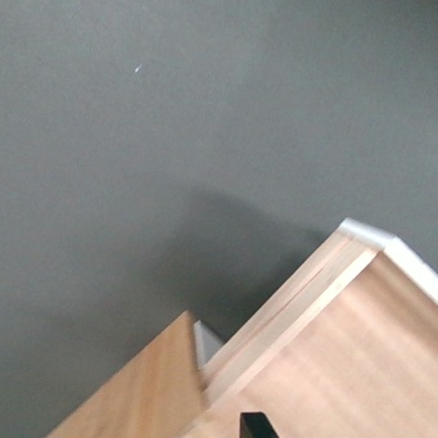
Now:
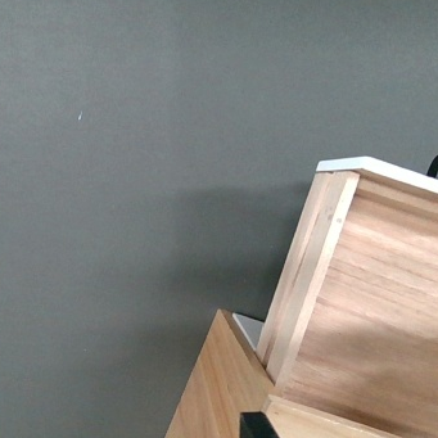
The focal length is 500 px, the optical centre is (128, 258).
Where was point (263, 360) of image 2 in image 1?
[207, 380]
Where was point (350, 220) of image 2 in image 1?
[347, 289]
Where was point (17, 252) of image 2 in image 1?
[19, 173]
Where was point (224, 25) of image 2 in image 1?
[317, 43]
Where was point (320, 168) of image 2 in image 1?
[343, 228]
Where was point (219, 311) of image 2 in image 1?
[185, 312]
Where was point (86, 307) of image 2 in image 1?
[62, 254]
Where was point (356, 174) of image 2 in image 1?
[375, 251]
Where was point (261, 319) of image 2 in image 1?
[222, 339]
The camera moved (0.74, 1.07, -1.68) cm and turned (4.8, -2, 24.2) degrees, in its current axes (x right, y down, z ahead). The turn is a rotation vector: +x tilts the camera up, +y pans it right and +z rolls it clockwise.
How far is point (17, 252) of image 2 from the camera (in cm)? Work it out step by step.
In image 1: (19, 173)
Lens distortion: small
Without the rotation = (19, 173) rotated by (-4.8, 2, -24.2) degrees = (21, 262)
Parallax in y = 262 - 252 = 10 px
Pixels from centre = 262 - 258 = 4 px
Depth = (focal length * move down - pixels from centre * move ahead) / parallax = (500 * 1.07 - 4 * (-1.68)) / 10 = (535 - (-6.72)) / 10 = 541.72 / 10 = 54.2 cm
